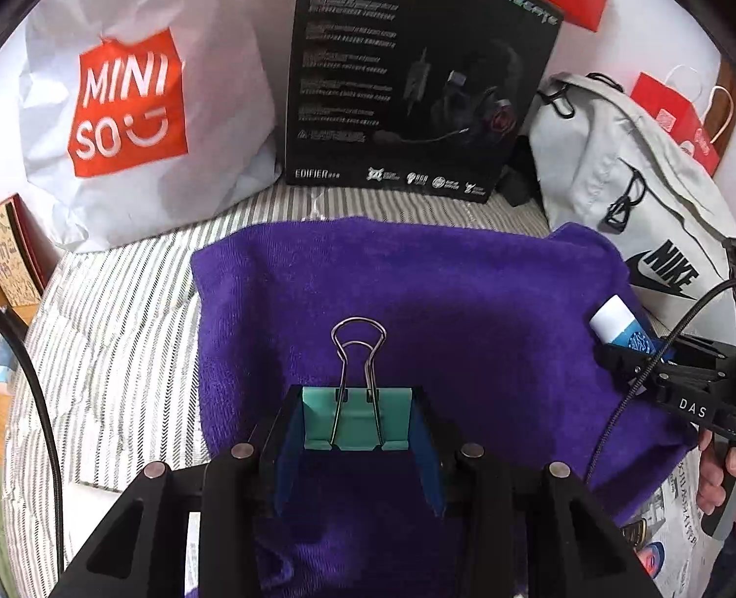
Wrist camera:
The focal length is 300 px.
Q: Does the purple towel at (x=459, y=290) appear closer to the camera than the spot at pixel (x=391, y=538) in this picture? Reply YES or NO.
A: NO.
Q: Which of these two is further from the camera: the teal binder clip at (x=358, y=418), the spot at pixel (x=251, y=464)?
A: The teal binder clip at (x=358, y=418).
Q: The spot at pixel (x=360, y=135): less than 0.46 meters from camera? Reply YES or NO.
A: YES.
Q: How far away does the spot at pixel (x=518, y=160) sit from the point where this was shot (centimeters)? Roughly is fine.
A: 32 centimeters.
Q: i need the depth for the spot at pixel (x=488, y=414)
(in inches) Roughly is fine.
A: 6 inches.
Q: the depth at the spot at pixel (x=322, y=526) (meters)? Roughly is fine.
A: 0.10 meters.
